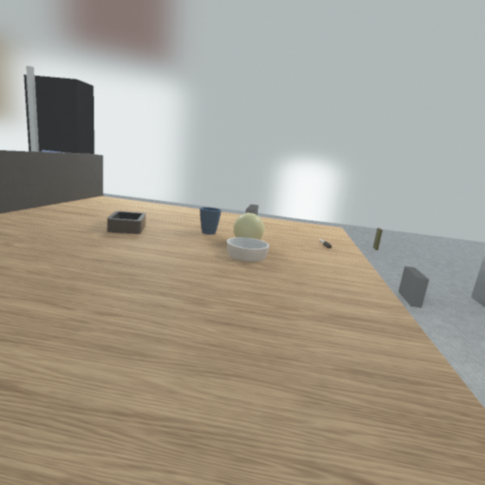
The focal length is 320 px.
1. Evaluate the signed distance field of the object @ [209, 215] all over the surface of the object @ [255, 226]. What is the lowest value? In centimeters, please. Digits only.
5.3
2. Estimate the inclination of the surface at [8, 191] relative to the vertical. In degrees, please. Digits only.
0
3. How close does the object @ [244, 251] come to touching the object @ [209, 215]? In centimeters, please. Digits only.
10.7
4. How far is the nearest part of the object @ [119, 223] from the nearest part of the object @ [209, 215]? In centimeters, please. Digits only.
12.3
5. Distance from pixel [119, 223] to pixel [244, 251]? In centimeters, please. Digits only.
27.8
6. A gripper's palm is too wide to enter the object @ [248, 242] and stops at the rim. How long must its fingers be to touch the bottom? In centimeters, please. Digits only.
1.9
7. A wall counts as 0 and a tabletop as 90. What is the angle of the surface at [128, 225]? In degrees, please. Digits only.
0
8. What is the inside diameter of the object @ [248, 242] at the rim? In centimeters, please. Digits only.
7.4
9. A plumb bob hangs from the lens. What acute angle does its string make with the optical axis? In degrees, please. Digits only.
75
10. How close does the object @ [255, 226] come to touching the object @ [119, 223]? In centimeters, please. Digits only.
19.4
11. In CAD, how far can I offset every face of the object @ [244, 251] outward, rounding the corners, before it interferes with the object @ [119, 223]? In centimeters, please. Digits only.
19.8
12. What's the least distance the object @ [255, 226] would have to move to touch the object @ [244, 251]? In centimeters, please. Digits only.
0.9
